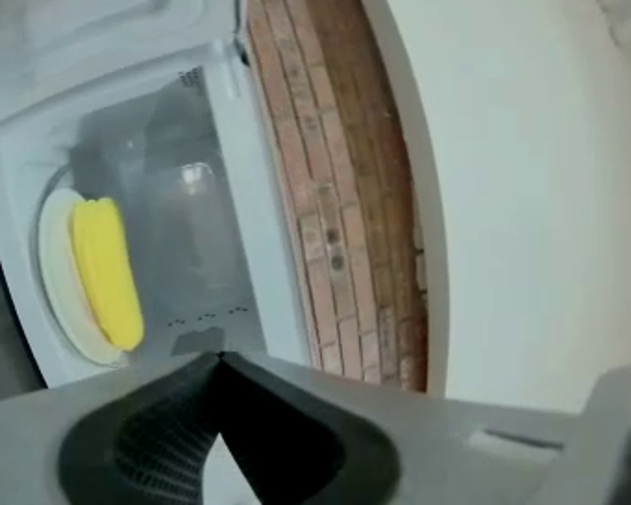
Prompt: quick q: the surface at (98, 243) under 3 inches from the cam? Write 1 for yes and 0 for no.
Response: 0

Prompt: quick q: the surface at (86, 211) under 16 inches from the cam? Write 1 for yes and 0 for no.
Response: 1

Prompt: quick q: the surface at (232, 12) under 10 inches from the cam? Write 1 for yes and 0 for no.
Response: 1

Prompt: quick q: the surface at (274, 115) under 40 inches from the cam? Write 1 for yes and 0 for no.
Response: 1

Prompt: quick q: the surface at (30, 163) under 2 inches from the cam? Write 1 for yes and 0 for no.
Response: 0

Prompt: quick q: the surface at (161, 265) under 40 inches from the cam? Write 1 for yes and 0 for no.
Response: 1

